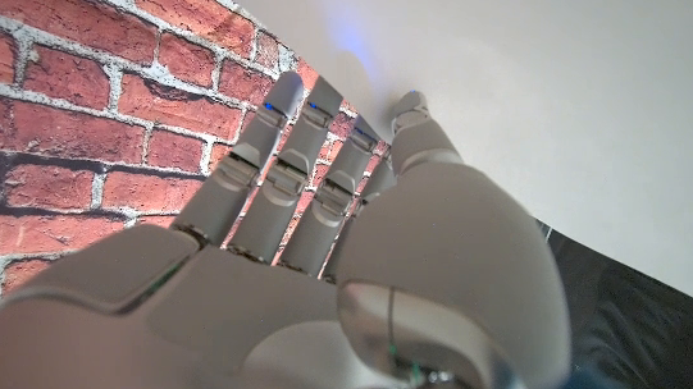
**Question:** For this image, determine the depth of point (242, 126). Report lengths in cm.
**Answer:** The depth is 54.0 cm.

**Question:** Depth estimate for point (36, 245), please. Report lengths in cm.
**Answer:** Point (36, 245) sits about 37.3 cm away.

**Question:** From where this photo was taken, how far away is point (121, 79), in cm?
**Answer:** 39.0 cm or so.

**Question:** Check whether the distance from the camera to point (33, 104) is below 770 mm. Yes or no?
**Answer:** Yes.

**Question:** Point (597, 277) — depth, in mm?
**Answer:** I'd estimate 918 mm.

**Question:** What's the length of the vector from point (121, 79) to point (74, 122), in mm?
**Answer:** Around 79 mm, point to point.

